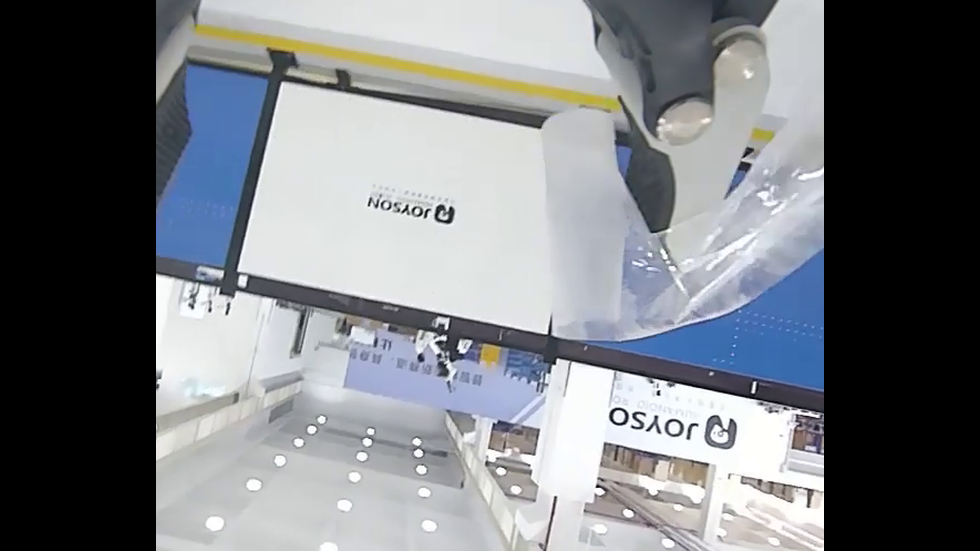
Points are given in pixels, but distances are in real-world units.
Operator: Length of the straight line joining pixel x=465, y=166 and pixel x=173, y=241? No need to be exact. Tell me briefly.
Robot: Around 1.4 meters.
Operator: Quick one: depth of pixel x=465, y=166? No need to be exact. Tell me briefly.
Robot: Depth: 2.5 meters.
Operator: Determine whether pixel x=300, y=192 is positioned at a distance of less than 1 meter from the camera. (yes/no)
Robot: No.
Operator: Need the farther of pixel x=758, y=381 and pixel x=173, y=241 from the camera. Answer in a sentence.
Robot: I think pixel x=758, y=381.
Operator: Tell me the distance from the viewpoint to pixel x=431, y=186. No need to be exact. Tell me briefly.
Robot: Close to 2.5 meters.
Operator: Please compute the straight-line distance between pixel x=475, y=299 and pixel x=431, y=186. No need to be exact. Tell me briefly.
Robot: Around 0.5 meters.
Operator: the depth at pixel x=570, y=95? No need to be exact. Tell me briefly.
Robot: Somewhere near 2.5 meters.
